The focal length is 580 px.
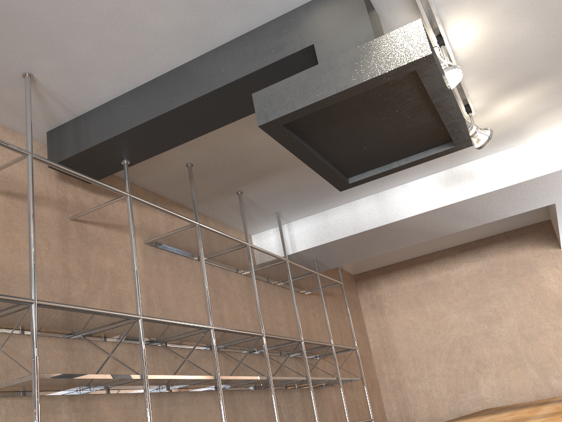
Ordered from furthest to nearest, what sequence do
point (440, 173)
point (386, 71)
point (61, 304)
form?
point (440, 173)
point (61, 304)
point (386, 71)

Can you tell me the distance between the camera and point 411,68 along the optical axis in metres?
1.70

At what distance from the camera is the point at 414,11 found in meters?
2.37

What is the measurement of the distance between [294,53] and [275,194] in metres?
1.78

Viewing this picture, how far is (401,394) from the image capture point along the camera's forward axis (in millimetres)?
6193

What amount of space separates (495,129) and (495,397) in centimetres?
335

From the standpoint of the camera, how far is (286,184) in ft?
12.3

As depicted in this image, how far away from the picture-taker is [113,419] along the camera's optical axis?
103 inches

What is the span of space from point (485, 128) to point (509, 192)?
0.95m

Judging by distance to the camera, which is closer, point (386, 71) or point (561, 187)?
point (386, 71)

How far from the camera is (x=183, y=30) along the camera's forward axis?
2.21 meters

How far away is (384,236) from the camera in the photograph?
437 cm

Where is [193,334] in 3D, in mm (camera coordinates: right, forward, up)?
(-452, 2969, -638)

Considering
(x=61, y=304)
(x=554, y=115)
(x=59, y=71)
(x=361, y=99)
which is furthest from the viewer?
(x=554, y=115)

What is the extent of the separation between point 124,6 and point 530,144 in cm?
283

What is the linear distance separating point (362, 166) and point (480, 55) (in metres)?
0.91

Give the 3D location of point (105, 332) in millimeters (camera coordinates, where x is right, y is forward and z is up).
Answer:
(-843, 2747, -584)

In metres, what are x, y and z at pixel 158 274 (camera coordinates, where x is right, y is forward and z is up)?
(-0.70, 3.28, -0.36)

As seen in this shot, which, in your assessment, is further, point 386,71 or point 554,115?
point 554,115

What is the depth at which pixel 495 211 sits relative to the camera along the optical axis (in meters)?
4.28

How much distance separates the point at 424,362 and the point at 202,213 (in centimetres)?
342

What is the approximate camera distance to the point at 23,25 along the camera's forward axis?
2027 millimetres

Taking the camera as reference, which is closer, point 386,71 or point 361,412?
point 386,71
